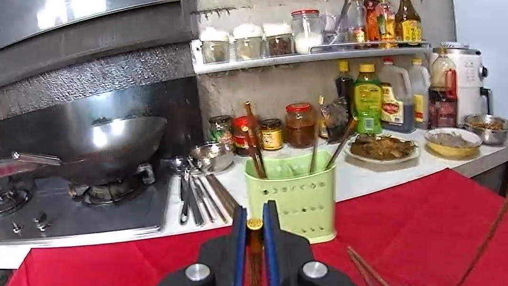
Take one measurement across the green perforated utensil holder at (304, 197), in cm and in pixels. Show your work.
True span ~ 13.5 cm
Opposite edges: (248, 202), (335, 195)
Span in the image = sqrt((335 - 248)**2 + (202 - 195)**2) = 87 px
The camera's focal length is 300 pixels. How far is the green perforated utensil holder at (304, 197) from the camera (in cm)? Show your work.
Depth = focal length * true span / span in the image = 300 * 13.5 / 87 = 46.6 cm
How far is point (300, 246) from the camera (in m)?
0.093
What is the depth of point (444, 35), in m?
0.993
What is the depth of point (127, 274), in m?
0.421
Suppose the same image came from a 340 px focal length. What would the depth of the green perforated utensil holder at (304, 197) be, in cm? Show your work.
Depth = focal length * true span / span in the image = 340 * 13.5 / 87 = 52.8 cm
